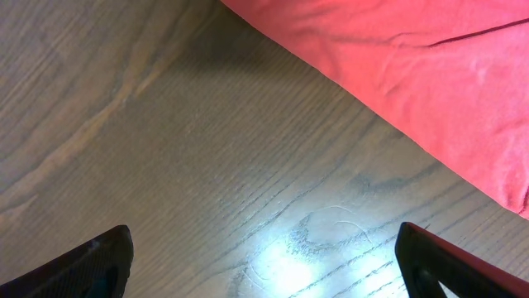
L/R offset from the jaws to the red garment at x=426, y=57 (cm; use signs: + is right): 13.0
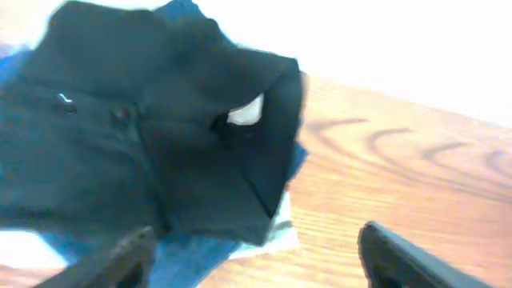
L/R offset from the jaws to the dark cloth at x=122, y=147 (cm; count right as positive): -10.4
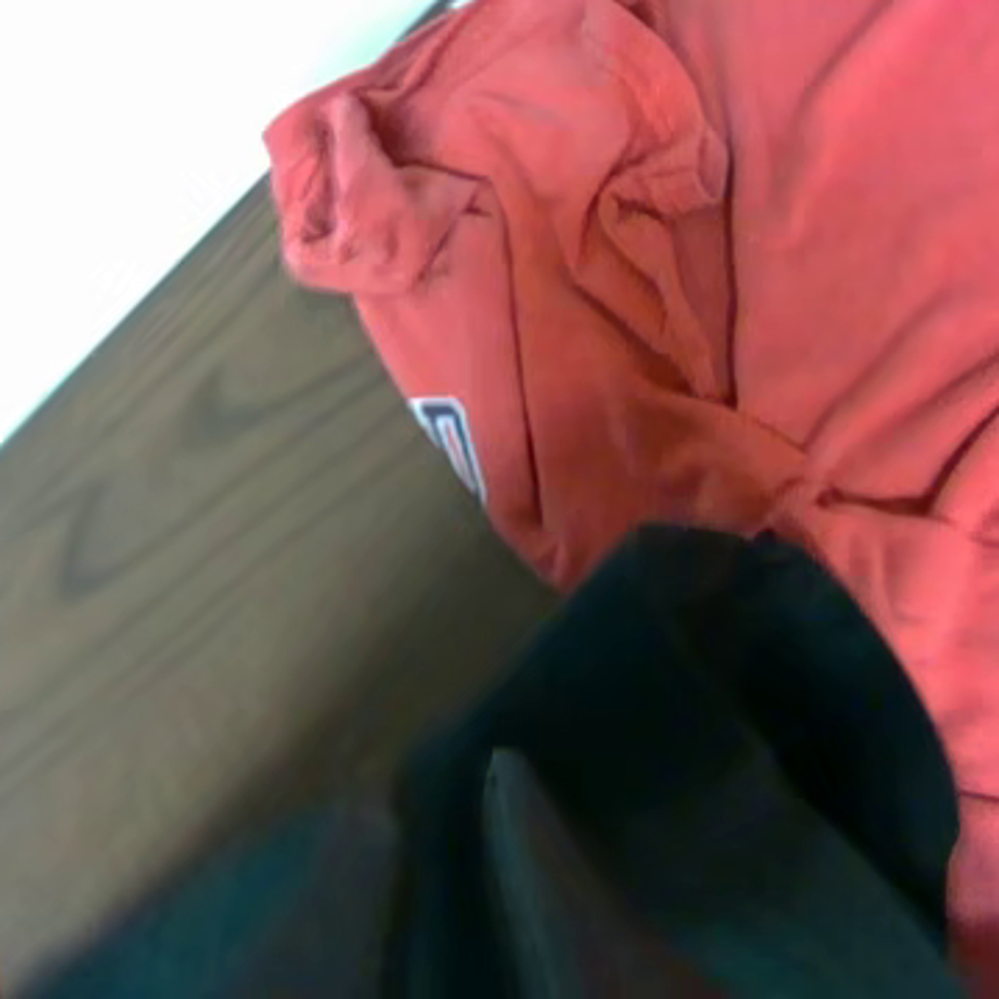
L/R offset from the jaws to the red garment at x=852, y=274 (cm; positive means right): 11.4
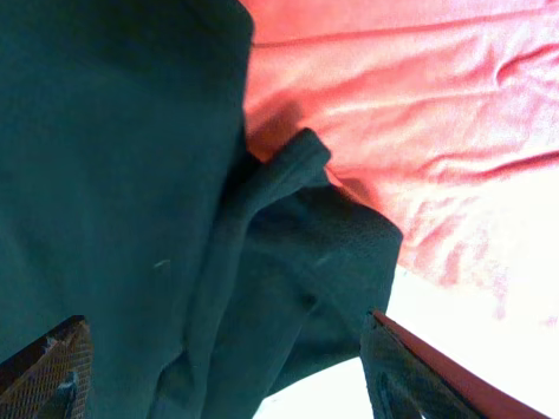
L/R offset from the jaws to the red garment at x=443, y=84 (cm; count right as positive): 10.9
